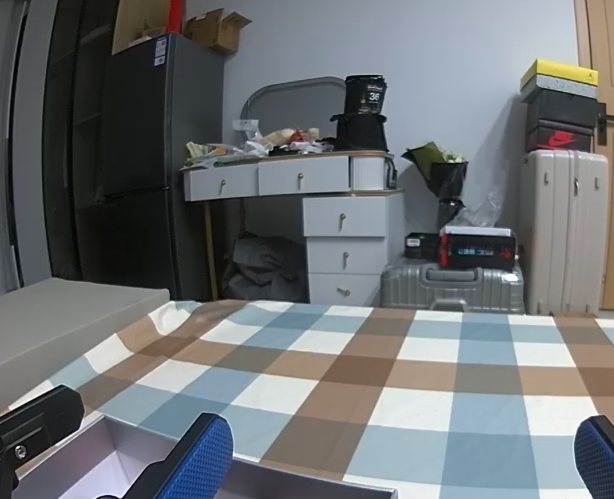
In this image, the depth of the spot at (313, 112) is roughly 78 in.
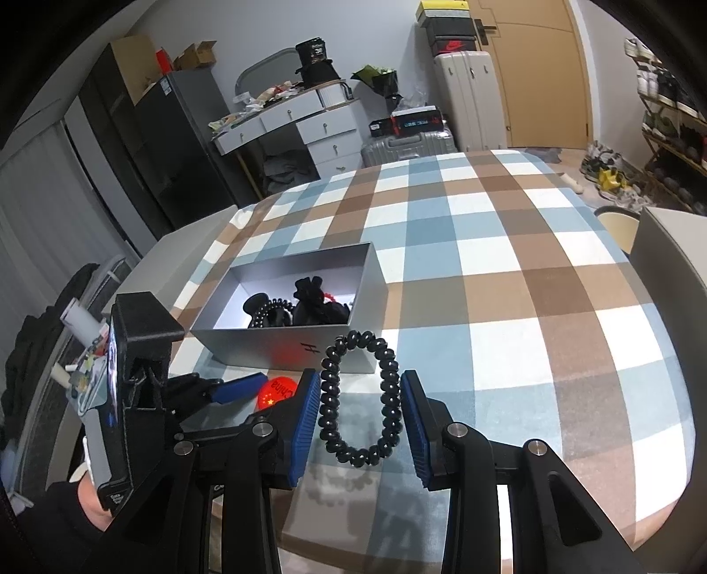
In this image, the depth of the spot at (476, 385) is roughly 7 in.
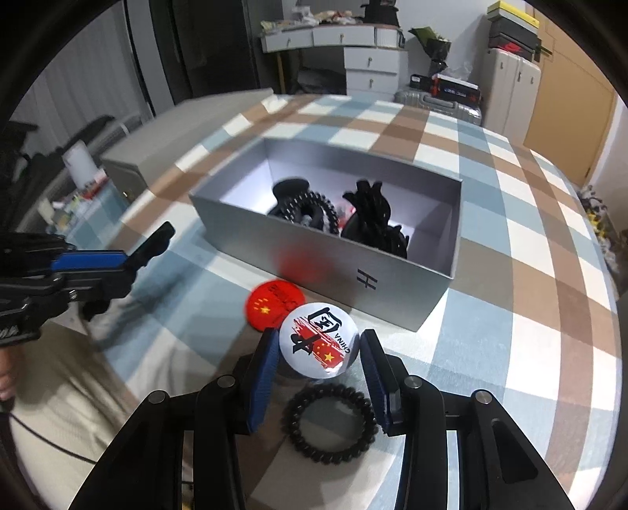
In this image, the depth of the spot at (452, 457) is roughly 4 in.
